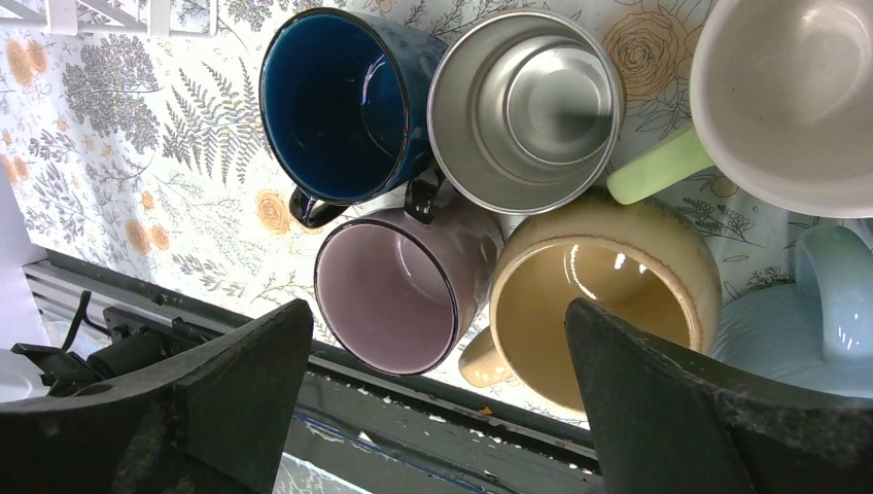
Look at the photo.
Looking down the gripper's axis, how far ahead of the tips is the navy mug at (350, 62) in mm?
approximately 166 mm
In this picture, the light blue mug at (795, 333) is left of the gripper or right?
right
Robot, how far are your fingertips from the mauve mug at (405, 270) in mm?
approximately 158 mm
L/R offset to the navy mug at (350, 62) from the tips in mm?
51 mm left
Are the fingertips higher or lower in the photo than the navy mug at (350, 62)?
lower
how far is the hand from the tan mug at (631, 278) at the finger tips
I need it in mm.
approximately 145 mm
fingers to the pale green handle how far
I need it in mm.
approximately 96 mm
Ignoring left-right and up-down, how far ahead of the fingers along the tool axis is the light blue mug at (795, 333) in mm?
approximately 9 mm
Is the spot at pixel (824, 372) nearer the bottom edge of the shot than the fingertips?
yes
